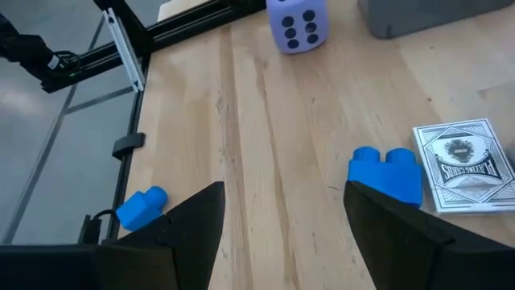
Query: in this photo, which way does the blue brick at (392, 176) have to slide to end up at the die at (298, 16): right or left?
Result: left
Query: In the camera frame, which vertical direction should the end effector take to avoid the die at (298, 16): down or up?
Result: down
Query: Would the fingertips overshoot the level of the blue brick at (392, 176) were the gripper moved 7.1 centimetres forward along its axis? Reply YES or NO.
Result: NO
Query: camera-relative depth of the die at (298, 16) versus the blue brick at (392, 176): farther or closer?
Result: farther
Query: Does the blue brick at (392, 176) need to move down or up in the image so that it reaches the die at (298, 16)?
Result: up
